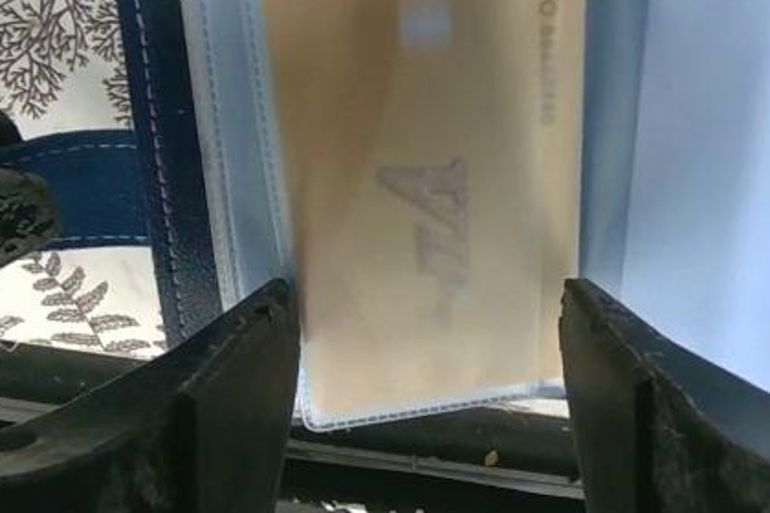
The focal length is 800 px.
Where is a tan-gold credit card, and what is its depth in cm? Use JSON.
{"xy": [424, 50], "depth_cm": 13.0}
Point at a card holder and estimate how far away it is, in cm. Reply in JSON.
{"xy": [759, 187], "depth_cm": 14.5}
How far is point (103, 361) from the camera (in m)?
0.186
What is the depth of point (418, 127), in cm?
13.5
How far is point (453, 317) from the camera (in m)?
0.150
